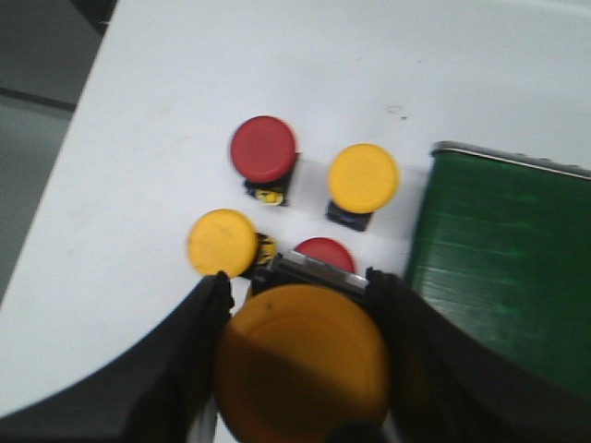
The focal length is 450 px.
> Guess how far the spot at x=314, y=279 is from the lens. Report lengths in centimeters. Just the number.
13.7
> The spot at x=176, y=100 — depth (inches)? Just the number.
13.5
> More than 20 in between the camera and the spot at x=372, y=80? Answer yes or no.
No.
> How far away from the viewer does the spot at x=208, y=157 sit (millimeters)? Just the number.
332
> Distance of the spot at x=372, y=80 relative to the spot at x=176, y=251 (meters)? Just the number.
0.187
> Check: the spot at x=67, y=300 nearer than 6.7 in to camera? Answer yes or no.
No.
